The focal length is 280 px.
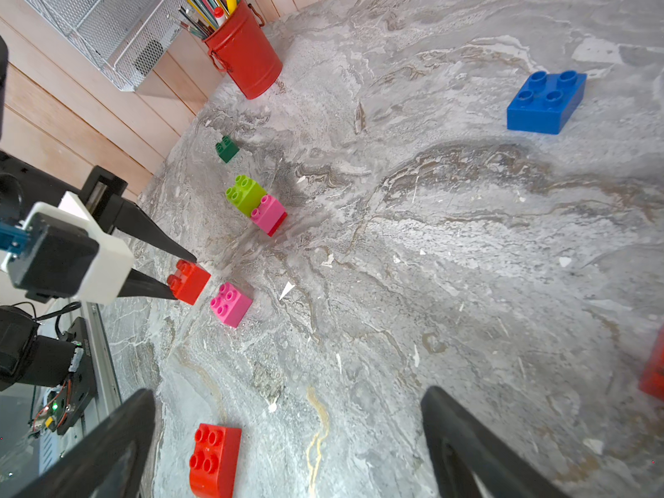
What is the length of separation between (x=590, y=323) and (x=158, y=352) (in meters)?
0.394

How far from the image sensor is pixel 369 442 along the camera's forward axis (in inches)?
7.35

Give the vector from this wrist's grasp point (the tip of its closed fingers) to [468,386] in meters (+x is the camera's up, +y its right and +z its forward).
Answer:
(-0.026, 0.092, 0.084)

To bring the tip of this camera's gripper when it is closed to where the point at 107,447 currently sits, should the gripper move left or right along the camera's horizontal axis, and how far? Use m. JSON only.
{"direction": "left", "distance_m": 0.043}

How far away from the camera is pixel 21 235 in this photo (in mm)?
110

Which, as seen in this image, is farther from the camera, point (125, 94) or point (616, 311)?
point (125, 94)

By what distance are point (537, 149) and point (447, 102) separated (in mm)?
96

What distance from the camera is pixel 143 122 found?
0.585m

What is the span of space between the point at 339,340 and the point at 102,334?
1.406 ft

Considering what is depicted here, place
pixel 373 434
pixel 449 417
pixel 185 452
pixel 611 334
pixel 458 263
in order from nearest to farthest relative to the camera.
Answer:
pixel 449 417
pixel 611 334
pixel 373 434
pixel 458 263
pixel 185 452

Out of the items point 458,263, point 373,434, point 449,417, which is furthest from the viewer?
point 458,263

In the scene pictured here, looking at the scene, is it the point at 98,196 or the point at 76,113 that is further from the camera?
the point at 76,113

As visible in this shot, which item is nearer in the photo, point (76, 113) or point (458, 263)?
point (458, 263)

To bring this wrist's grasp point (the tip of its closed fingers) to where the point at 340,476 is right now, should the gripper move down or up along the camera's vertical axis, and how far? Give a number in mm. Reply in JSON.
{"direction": "down", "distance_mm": 88}

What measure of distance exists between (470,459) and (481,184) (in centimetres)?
19.8

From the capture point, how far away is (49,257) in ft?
0.367

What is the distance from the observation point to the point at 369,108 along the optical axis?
338 mm

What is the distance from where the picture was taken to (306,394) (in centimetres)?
21.9

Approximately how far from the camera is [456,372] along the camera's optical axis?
0.605 feet

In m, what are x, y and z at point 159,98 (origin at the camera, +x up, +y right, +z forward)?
(0.328, -0.402, 0.592)

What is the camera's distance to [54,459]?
0.320 meters

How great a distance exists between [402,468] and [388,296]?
10.0cm

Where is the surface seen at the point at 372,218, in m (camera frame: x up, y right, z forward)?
(0.027, 0.034, 0.265)

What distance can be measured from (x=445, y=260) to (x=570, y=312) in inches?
2.71

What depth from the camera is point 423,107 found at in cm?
29.7

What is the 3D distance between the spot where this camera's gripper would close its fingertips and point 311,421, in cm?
13.3

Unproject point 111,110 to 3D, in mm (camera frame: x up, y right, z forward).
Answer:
(282, -479, 537)
